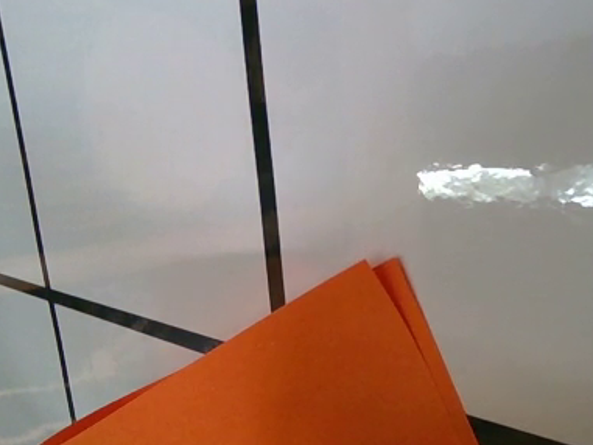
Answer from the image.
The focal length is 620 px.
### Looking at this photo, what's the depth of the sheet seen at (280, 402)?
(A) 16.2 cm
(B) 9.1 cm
B

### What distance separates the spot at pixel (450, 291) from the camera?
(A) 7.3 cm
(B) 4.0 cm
A

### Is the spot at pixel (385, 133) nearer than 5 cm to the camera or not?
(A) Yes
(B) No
B

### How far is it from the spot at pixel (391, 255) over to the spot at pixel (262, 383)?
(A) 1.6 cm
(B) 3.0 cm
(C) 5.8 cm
B

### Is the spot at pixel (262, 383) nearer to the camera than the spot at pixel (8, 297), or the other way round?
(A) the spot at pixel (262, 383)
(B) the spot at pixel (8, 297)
A

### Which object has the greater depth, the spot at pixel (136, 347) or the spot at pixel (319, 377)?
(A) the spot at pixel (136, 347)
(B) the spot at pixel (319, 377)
A

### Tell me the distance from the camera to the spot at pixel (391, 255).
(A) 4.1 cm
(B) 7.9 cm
B

